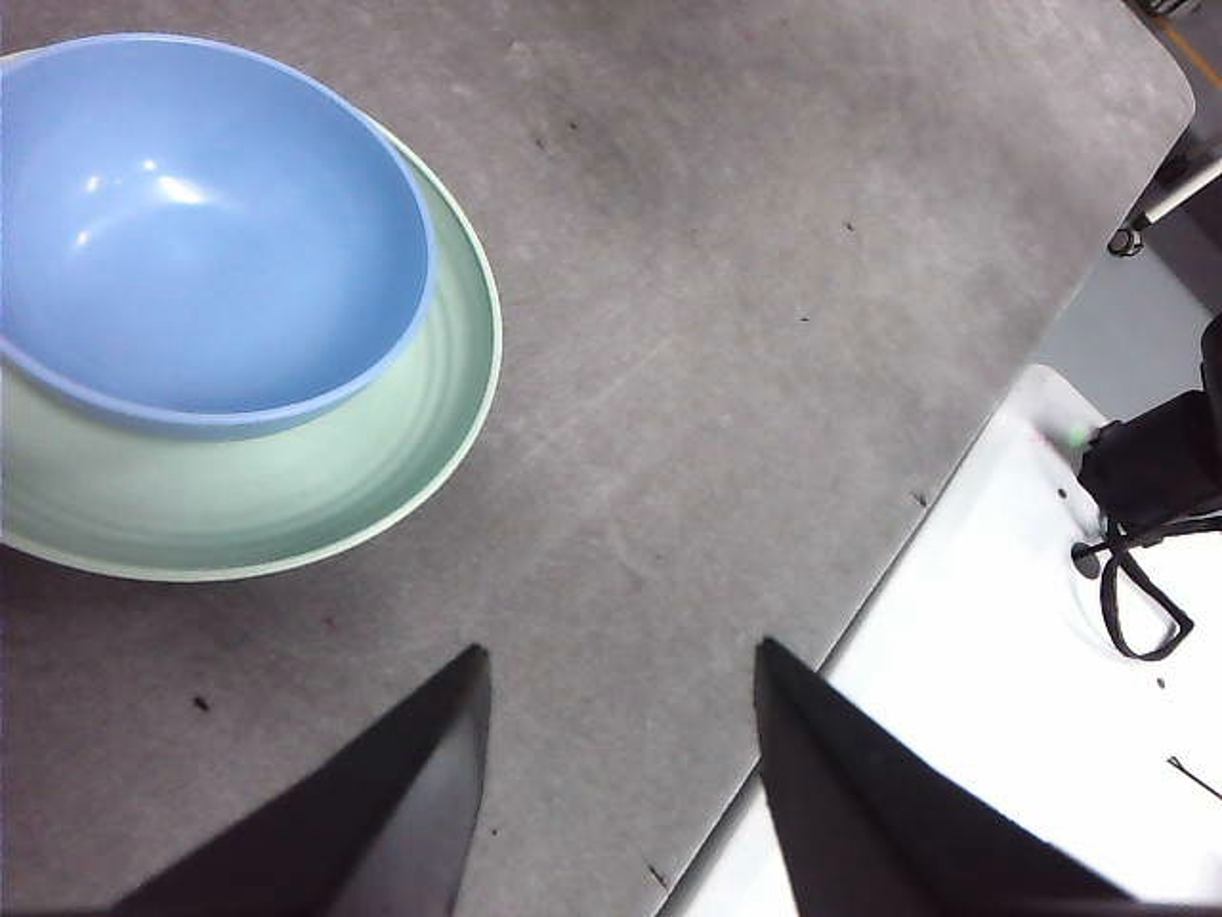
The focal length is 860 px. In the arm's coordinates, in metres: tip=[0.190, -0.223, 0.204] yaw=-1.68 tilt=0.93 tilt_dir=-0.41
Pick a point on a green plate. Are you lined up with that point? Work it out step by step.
Green plate: at (100, 497)
Going straight down, the gripper lands at: (409, 825)
Error right in the image ~ -0.105 m
Error up in the image ~ 0.082 m
Image right, in the arm's axes = (cos(yaw), sin(yaw)) = (cos(-1.68), sin(-1.68)) = (-0.109, -0.994)
Image up, in the arm's axes = (-sin(yaw), cos(yaw)) = (0.994, -0.109)
Move = error right * image right + error up * image up = -0.105 * (-0.109, -0.994) + 0.082 * (0.994, -0.109) = (0.093, 0.095) m
Goal = tip + move = (0.190, -0.223) + (0.093, 0.095) = (0.283, -0.128) m
Length of the move = sqrt(0.093**2 + 0.095**2) = 0.133 m
Lined up (within 0.02 m)? 0.133 >= 0.02, so no
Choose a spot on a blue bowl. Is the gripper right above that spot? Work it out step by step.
Blue bowl: at (218, 237)
Going straight down, the gripper lands at: (409, 825)
Error right in the image ~ -0.094 m
Error up in the image ~ 0.186 m
Image right, in the arm's axes = (cos(yaw), sin(yaw)) = (cos(-1.68), sin(-1.68)) = (-0.109, -0.994)
Image up, in the arm's axes = (-sin(yaw), cos(yaw)) = (0.994, -0.109)
Move = error right * image right + error up * image up = -0.094 * (-0.109, -0.994) + 0.186 * (0.994, -0.109) = (0.195, 0.073) m
Goal = tip + move = (0.190, -0.223) + (0.195, 0.073) = (0.385, -0.150) m
Length of the move = sqrt(0.195**2 + 0.073**2) = 0.208 m
Lined up (within 0.02 m)? 0.208 >= 0.02, so no
